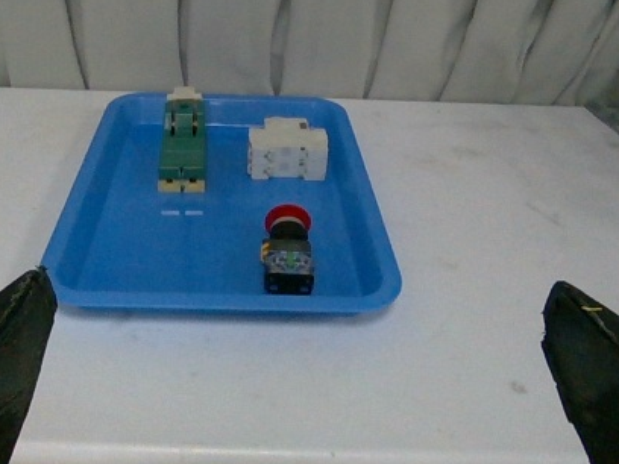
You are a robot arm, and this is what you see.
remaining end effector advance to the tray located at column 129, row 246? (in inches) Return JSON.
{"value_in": 12.4}
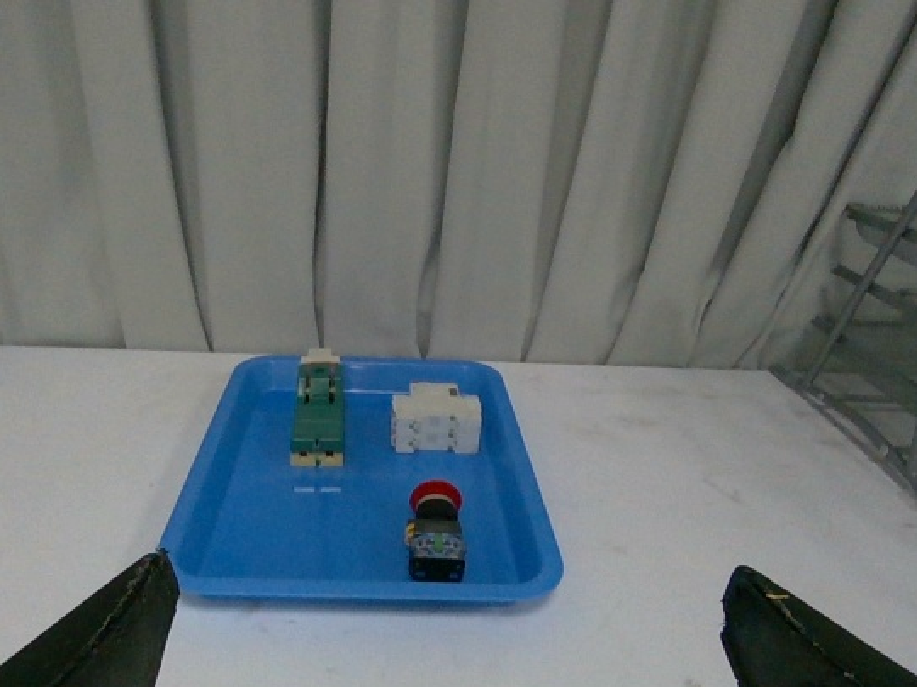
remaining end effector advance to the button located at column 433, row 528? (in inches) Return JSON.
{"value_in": 11.0}
